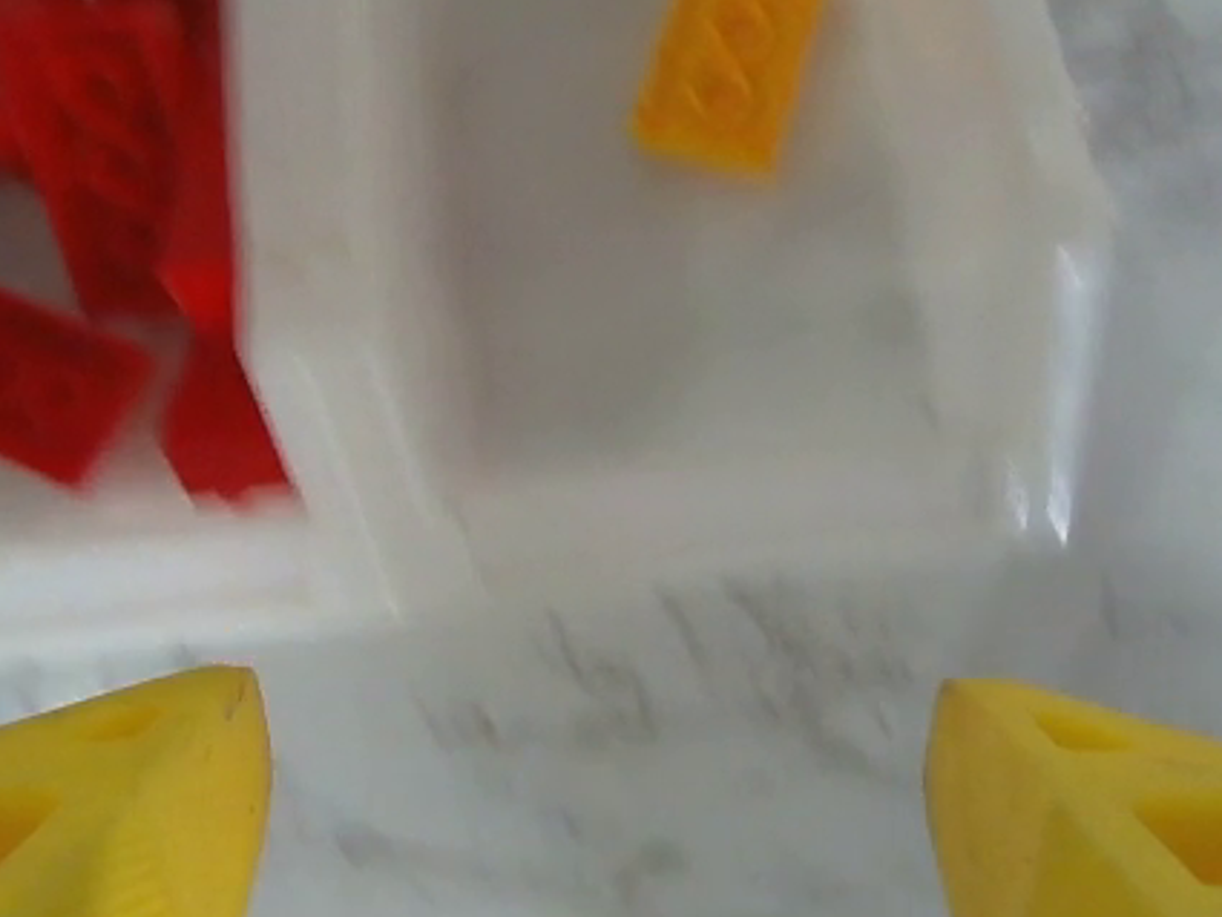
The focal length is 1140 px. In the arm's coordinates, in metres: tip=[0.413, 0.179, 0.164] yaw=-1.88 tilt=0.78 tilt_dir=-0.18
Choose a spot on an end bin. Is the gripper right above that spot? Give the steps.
End bin: pixel (1016, 288)
Where the gripper would land: (690, 710)
Gap right in the picture ~ 0.056 m
Gap up in the picture ~ 0.064 m
Picture right, in the arm's axes = (cos(yaw), sin(yaw)) = (cos(-1.88), sin(-1.88)) = (-0.304, -0.953)
Picture up, in the arm's axes = (-sin(yaw), cos(yaw)) = (0.953, -0.304)
Move = gap right * picture right + gap up * picture up = 0.056 * (-0.304, -0.953) + 0.064 * (0.953, -0.304) = (0.044, -0.073) m
Target = tip + move = (0.413, 0.179) + (0.044, -0.073) = (0.457, 0.106) m
Distance to move = sqrt(0.044**2 + (-0.073)**2) = 0.085 m
Lined up (within 0.02 m)? 0.085 >= 0.02, so no
